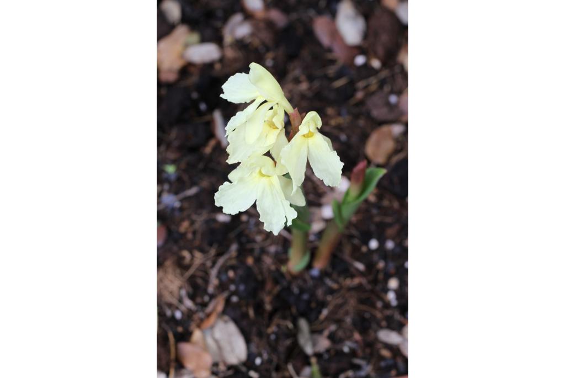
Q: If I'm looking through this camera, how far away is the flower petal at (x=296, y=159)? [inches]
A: Depth: 12.5 in.
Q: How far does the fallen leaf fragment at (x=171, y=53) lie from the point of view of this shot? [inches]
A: Somewhere near 18.2 in.
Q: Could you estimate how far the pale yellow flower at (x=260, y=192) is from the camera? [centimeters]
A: Depth: 33.0 cm.
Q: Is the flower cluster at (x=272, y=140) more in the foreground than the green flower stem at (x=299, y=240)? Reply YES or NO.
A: YES
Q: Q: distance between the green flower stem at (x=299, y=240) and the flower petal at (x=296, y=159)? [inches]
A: The distance is about 4.3 in.
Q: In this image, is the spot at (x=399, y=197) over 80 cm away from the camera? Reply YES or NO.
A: NO
